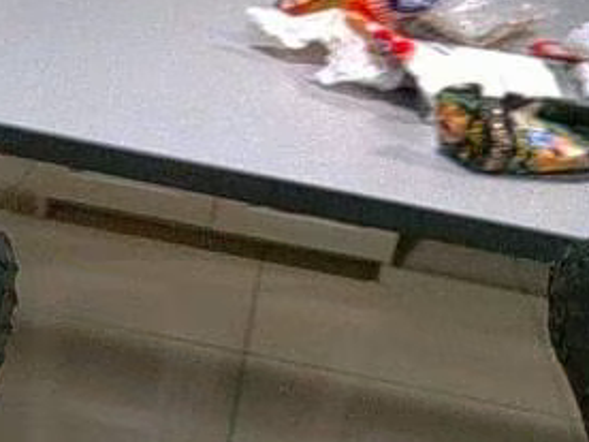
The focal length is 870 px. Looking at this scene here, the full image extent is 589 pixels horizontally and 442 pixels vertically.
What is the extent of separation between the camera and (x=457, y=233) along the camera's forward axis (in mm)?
439

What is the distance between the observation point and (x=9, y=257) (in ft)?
0.32

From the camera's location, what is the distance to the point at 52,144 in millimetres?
428

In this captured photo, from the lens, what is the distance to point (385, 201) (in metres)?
0.43

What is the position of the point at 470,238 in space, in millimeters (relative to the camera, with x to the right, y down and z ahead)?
(87, 8, 440)

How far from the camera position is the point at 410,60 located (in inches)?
21.54

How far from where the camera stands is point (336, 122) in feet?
1.67

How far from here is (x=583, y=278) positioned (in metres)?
0.10

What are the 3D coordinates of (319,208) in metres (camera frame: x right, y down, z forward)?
(0.011, -0.007, 0.436)

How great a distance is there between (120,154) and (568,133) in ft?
0.84

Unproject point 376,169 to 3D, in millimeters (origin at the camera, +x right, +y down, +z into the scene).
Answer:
(42, -28, 458)

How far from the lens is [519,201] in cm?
45.7

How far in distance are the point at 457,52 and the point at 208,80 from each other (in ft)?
0.56

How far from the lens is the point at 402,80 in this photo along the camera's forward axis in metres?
0.56
